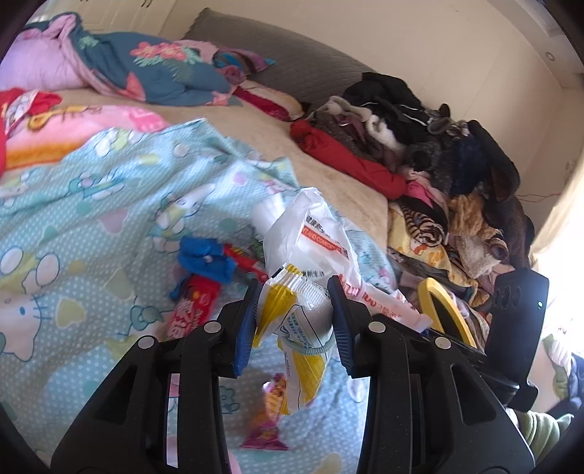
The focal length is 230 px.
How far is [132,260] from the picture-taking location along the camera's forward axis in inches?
6.68

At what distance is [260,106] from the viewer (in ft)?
3.577

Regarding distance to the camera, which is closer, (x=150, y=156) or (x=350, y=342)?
(x=350, y=342)

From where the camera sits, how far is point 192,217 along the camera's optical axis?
0.261 metres

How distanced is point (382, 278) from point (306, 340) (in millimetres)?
291

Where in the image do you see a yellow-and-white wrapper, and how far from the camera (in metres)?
[292, 321], 0.102 metres

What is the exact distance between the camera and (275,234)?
14.7 centimetres

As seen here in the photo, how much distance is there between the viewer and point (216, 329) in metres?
0.073

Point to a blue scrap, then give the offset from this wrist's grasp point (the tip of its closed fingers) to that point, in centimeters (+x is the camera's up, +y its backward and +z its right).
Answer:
(204, 255), offset (1.1, -8.2, -8.6)

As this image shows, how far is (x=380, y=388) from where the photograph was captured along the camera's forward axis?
4.7 centimetres

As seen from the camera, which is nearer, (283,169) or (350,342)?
(350,342)

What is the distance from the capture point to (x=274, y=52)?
4.047ft

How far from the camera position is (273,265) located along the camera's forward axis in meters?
0.141

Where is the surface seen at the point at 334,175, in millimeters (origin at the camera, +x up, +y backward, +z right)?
(197, -752, 150)

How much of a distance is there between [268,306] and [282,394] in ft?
0.388

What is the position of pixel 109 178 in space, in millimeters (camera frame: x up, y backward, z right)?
(68, -210, -231)

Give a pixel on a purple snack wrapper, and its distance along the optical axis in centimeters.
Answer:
(268, 419), 13.5 centimeters

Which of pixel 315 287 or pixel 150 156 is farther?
pixel 150 156

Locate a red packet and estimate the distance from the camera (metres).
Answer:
[193, 306], 0.164 metres

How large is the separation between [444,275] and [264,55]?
178.9 centimetres

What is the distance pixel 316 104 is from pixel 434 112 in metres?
0.801
